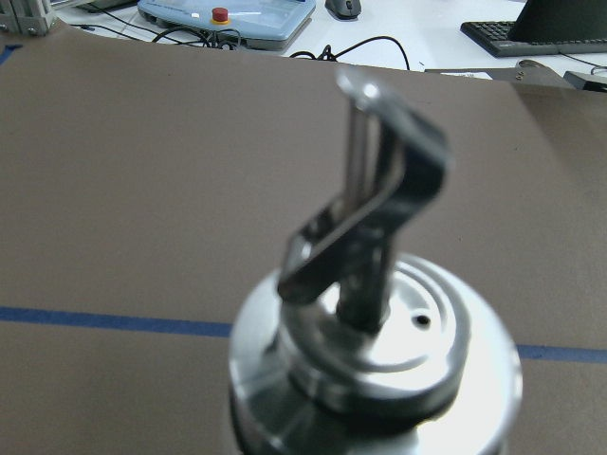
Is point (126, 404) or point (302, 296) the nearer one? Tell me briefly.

Point (302, 296) is closer to the camera.

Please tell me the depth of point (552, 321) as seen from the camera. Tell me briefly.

Its depth is about 31.7 cm.

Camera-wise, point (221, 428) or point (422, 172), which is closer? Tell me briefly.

Point (422, 172) is the nearer one.

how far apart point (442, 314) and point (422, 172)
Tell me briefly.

I'd say 5.9 cm.

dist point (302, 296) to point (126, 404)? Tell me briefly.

The distance is about 16.2 cm.

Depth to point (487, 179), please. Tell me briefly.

Close to 42.7 cm.

